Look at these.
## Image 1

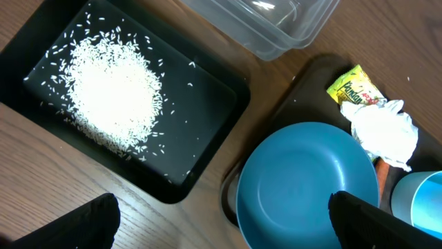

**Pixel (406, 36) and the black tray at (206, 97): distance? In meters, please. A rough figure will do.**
~0.36 m

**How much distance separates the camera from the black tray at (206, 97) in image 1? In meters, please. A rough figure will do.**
~0.32 m

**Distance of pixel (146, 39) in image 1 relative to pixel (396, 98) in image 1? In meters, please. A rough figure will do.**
~0.41 m

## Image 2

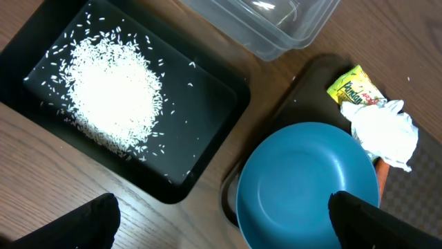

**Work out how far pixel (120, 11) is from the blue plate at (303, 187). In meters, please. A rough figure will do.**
~0.37 m

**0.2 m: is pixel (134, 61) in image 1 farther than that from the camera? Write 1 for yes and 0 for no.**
1

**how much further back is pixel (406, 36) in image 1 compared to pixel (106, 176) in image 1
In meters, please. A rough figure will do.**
~0.08 m

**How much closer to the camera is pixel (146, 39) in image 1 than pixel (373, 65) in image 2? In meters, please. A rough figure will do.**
0.06 m

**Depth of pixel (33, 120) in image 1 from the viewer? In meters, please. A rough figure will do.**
~0.28 m

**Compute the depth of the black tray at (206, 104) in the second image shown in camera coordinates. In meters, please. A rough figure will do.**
~0.32 m

